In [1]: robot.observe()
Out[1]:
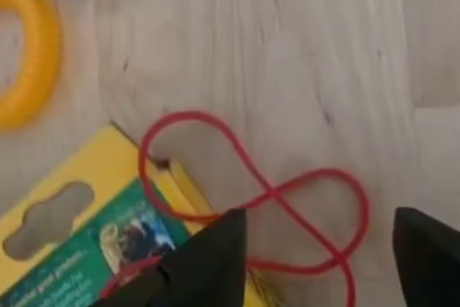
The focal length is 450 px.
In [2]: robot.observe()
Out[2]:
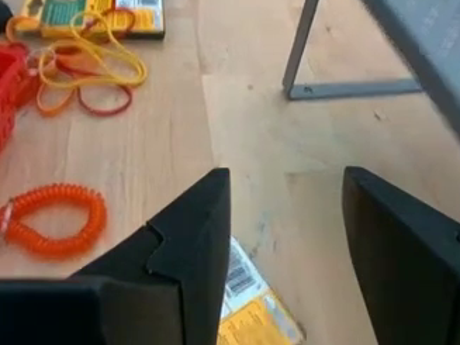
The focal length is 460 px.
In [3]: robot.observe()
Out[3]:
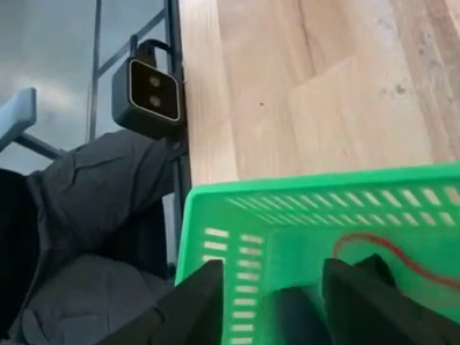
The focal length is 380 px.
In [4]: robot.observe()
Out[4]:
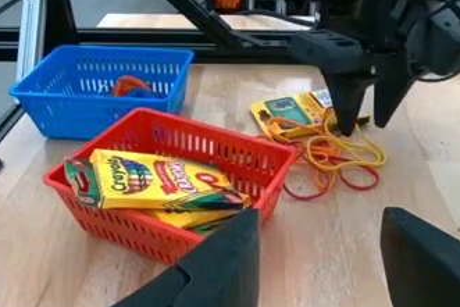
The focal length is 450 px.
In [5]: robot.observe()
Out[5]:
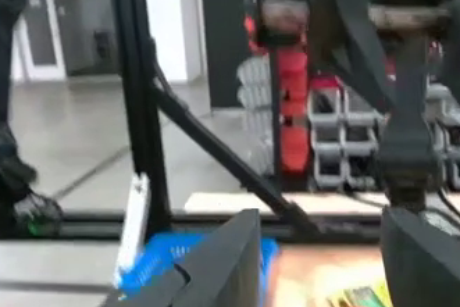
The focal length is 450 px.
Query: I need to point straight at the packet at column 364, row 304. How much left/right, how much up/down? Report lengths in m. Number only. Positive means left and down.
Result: (-0.086, 0.276)
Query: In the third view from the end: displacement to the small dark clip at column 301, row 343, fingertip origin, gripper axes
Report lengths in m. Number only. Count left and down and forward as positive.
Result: (-0.023, 0.076, 0.061)
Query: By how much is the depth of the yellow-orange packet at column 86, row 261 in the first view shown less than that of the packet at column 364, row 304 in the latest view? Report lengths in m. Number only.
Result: 0.362
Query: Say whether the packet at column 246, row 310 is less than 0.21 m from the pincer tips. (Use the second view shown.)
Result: Yes.
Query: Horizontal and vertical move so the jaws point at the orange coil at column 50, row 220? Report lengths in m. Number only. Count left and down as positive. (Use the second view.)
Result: (0.119, 0.094)
